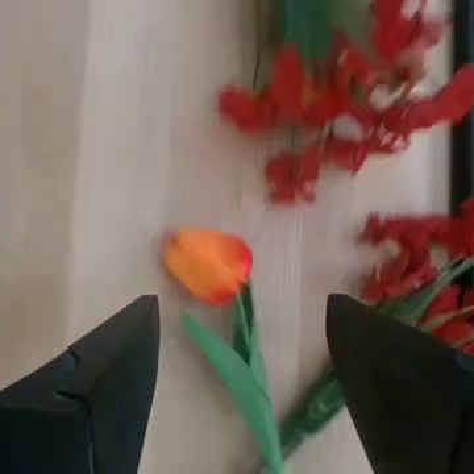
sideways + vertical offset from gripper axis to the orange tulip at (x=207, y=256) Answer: 0.9 cm left, 2.2 cm down
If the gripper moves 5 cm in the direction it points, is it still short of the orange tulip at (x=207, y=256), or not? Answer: yes
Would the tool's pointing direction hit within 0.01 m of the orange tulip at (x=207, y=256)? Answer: no
